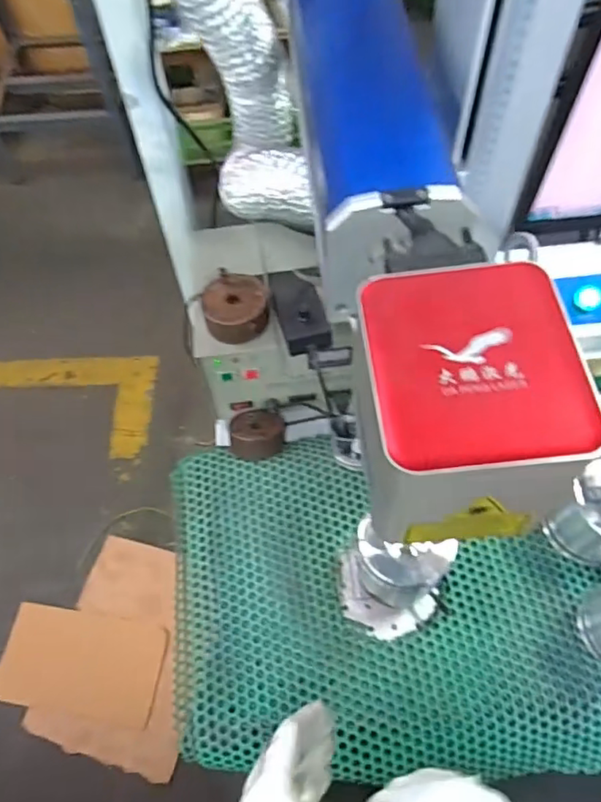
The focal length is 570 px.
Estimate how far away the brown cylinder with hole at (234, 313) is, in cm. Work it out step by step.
Opposite edges: (234, 273), (234, 344)
Real size ~ 8.0 cm
Size in the image = 344 - 273 = 71 px
Distance = focal length * real size / size in the image = 570 * 8.0 / 71 = 64.2 cm
